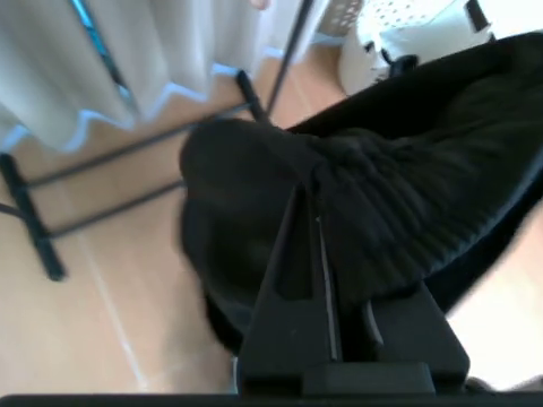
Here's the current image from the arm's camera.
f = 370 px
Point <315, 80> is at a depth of 1.36 meters.
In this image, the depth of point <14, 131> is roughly 1.14 meters.
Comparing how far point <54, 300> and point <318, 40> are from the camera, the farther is point <318, 40>.
